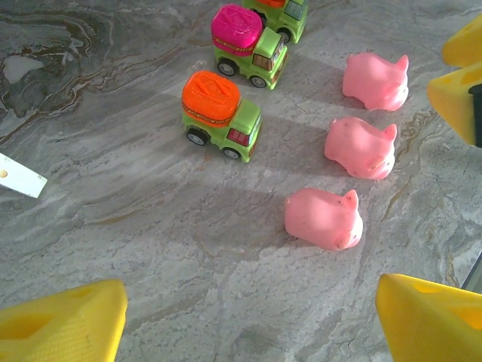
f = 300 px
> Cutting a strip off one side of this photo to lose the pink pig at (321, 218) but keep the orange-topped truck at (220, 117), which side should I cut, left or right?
right
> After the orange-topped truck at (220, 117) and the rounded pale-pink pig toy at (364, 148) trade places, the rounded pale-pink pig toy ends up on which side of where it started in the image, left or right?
left
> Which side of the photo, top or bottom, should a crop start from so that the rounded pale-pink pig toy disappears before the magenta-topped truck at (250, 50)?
bottom
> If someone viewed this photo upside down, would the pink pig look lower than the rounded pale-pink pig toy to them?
no
